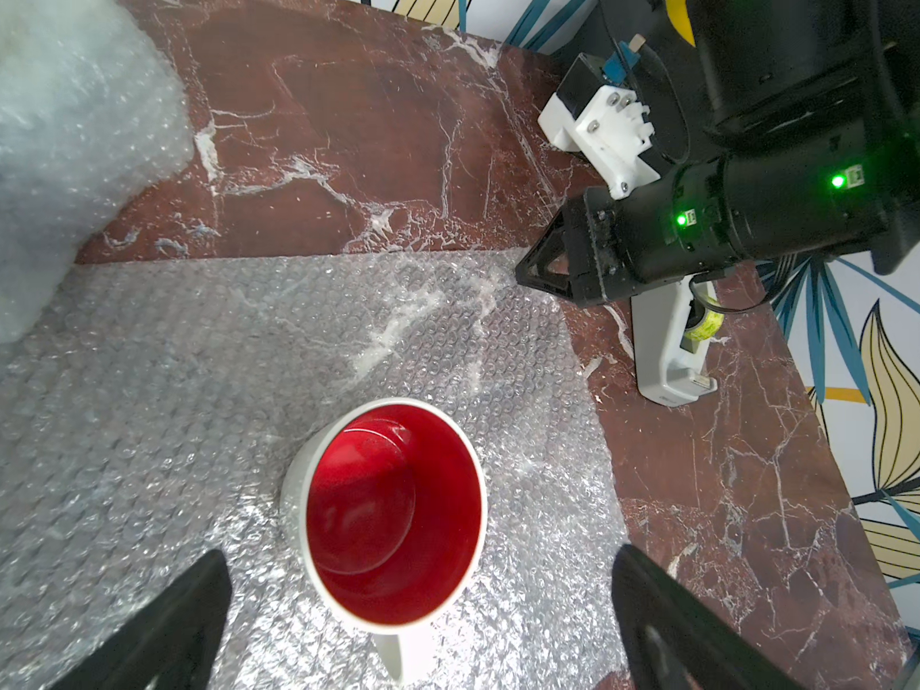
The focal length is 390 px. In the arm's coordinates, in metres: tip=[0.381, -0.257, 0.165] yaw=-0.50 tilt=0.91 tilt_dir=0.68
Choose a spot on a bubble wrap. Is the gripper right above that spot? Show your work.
Bubble wrap: pixel (89, 451)
Where the gripper would land: (309, 524)
Error right in the picture: about -0.108 m
Error up in the picture: about 0.033 m
Picture right, in the arm's axes = (cos(yaw), sin(yaw)) = (cos(-0.50), sin(-0.50)) = (0.878, -0.479)
Picture up, in the arm's axes = (-sin(yaw), cos(yaw)) = (0.479, 0.878)
Move = error right * picture right + error up * picture up = -0.108 * (0.878, -0.479) + 0.033 * (0.479, 0.878) = (-0.079, 0.081) m
New position = tip + move = (0.381, -0.257) + (-0.079, 0.081) = (0.302, -0.176) m
Distance to move = sqrt((-0.079)^2 + 0.081^2) = 0.113 m
Lined up (within 0.02 m)? 0.113 >= 0.02, so no
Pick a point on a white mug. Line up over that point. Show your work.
White mug: pixel (384, 490)
Where the gripper would land: (309, 524)
Error right in the picture: about 0.042 m
Error up in the picture: about 0.016 m
Picture right, in the arm's axes = (cos(yaw), sin(yaw)) = (cos(-0.50), sin(-0.50)) = (0.878, -0.479)
Picture up, in the arm's axes = (-sin(yaw), cos(yaw)) = (0.479, 0.878)
Move = error right * picture right + error up * picture up = 0.042 * (0.878, -0.479) + 0.016 * (0.479, 0.878) = (0.045, -0.006) m
New position = tip + move = (0.381, -0.257) + (0.045, -0.006) = (0.426, -0.263) m
Distance to move = sqrt(0.045^2 + (-0.006)^2) = 0.045 m
Lined up before moving (within 0.02 m)? 0.045 >= 0.02, so no
